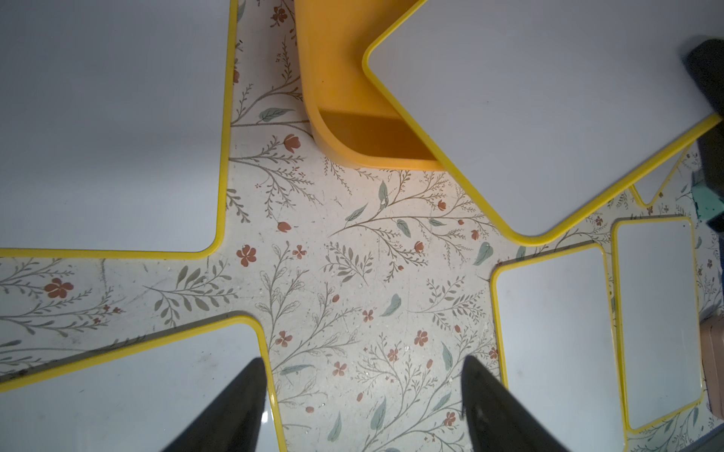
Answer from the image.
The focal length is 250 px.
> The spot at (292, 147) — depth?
Roughly 24.0 cm from the viewpoint.
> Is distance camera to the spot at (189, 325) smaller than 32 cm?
Yes.
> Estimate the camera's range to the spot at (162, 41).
I'd say 20.7 cm.
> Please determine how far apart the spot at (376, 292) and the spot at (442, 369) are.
11.6 cm or so.
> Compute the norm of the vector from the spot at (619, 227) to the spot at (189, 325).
Just about 57.0 cm.
